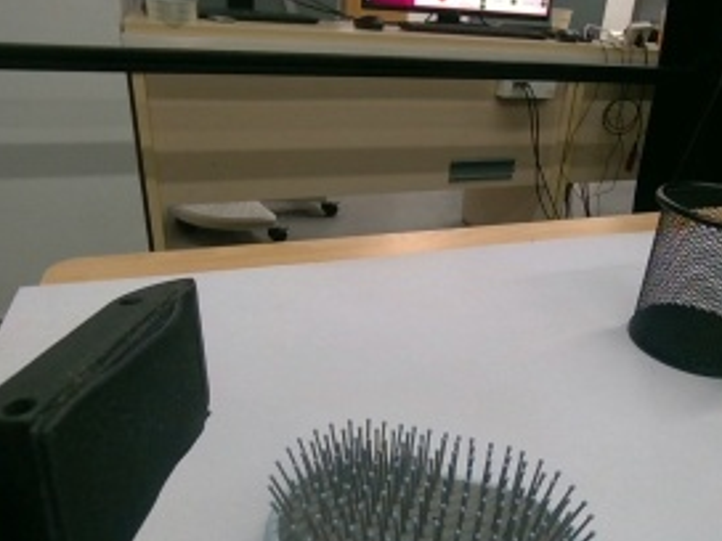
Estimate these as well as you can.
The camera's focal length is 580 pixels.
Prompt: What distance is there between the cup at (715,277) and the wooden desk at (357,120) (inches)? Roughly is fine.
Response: 49 inches

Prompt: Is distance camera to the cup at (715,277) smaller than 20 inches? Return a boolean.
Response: true

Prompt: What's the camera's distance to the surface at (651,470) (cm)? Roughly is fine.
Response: 26 centimeters

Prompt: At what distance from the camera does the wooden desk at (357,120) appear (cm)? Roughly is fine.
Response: 149 centimeters

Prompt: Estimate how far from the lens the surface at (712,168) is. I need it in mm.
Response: 1226 millimeters

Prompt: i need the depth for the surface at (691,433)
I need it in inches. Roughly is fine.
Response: 11 inches

